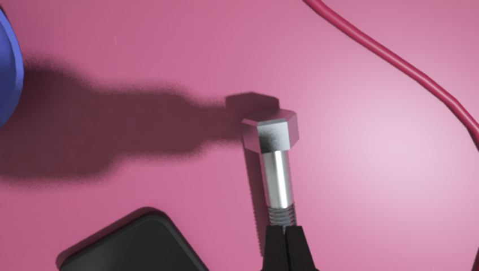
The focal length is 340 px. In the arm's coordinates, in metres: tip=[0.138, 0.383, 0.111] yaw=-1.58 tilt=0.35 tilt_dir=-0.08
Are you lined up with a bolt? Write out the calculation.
Bolt: pixel (274, 161)
Where the gripper would land: (264, 177)
Error right in the image ≈ 0.004 m
Error up in the image ≈ 0.011 m
Image right, in the arm's axes = (cos(yaw), sin(yaw)) = (cos(-1.58), sin(-1.58)) = (-0.009, -1.000)
Image up, in the arm's axes = (-sin(yaw), cos(yaw)) = (1.000, -0.009)
Move = error right × image right + error up × image up = 0.004 × (-0.009, -1.000) + 0.011 × (1.000, -0.009) = (0.011, -0.004) m
Goal = tip + move = (0.138, 0.383) + (0.011, -0.004) = (0.149, 0.379) m
Distance to move = √(0.011² + (-0.004)²) = 0.012 m
Lined up (within 0.02 m)? 0.012 < 0.02, so yes
